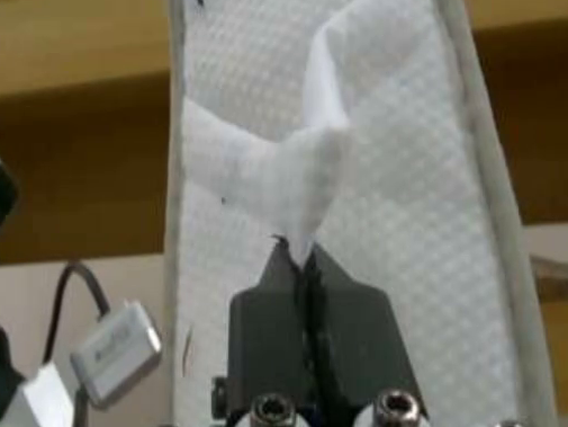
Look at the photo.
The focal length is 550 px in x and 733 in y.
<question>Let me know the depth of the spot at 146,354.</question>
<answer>Somewhere near 0.236 meters.</answer>
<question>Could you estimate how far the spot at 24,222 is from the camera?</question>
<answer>Its depth is about 0.868 meters.</answer>
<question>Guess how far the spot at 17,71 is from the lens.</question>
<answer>0.537 meters.</answer>
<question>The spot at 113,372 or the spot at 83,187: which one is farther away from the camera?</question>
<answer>the spot at 83,187</answer>
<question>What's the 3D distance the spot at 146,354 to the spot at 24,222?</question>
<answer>Close to 0.731 meters.</answer>
